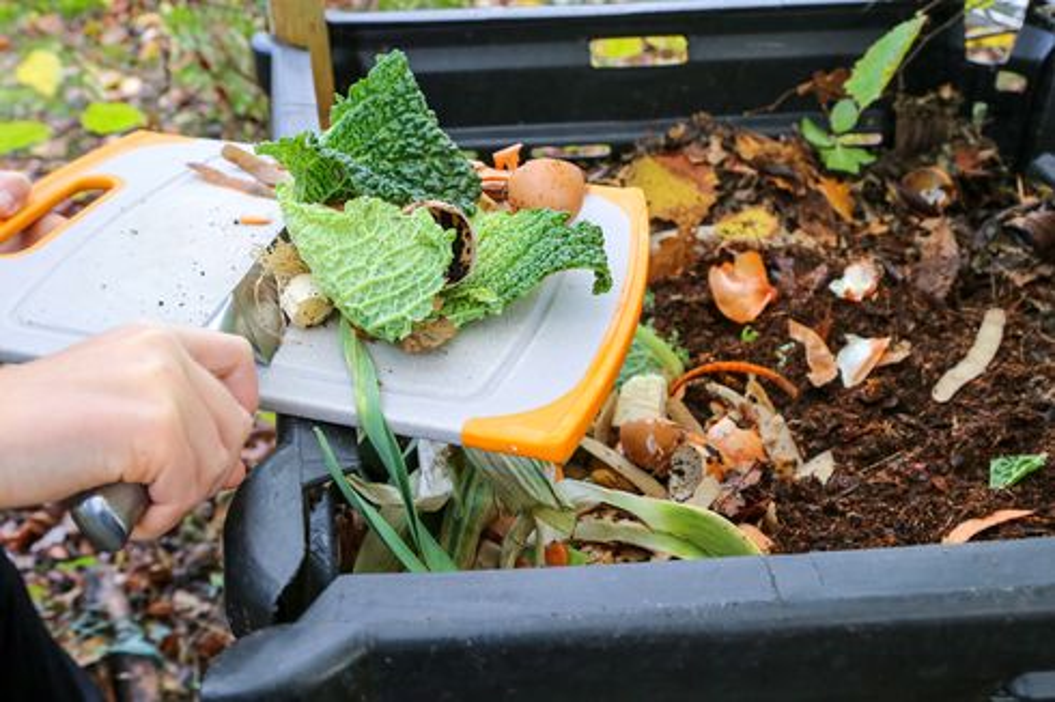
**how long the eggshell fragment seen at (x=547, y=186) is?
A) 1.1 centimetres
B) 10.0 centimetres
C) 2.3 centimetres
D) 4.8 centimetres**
D) 4.8 centimetres

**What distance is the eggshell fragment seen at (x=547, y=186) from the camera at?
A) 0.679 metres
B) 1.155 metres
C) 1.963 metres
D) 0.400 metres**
B) 1.155 metres

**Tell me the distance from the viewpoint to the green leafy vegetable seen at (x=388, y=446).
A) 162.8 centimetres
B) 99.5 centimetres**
B) 99.5 centimetres

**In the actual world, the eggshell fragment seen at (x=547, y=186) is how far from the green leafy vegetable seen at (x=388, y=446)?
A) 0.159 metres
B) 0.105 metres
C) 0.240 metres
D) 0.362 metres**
C) 0.240 metres

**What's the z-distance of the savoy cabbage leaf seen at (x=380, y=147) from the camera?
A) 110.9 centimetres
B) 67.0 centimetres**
A) 110.9 centimetres

